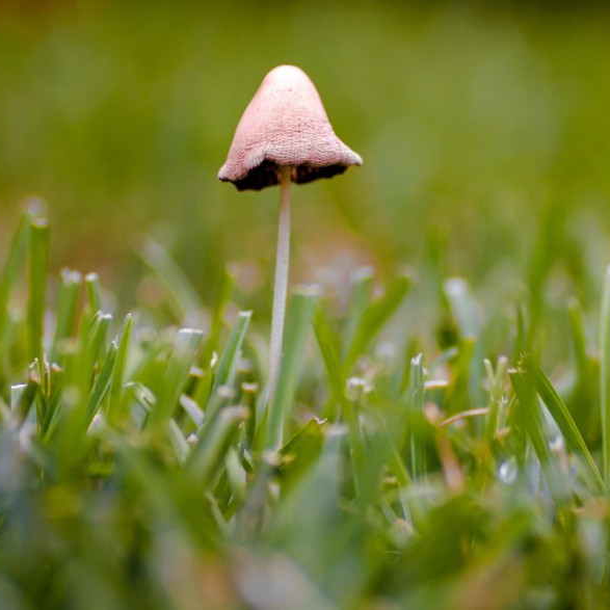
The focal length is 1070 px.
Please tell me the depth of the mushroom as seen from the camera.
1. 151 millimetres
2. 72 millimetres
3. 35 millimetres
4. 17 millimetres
1
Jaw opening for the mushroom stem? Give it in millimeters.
2 millimetres
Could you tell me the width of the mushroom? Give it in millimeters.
20 millimetres
